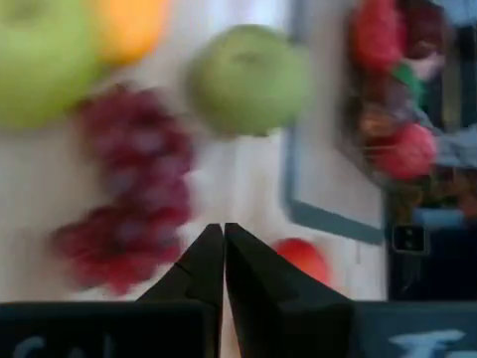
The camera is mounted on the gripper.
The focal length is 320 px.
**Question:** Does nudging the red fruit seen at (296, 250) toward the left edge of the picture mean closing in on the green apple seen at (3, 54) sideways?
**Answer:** yes

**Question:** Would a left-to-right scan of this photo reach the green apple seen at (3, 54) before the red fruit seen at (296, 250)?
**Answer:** yes

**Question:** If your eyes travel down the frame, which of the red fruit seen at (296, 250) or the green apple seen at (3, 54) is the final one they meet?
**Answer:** the red fruit

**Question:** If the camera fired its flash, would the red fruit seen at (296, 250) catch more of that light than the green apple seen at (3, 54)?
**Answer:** no

